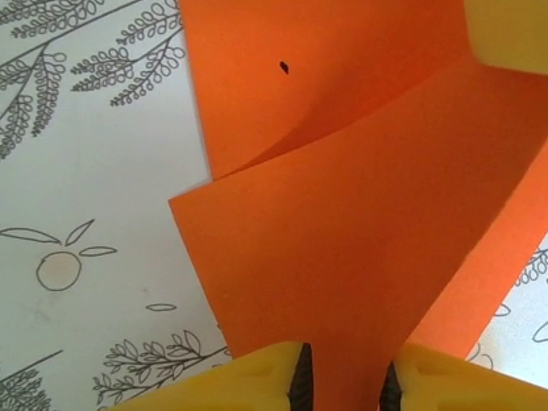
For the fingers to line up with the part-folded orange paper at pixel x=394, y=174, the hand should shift 0.01 m right.
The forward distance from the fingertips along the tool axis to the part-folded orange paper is 0.02 m.
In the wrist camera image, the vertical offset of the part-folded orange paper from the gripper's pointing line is 0.03 m up.
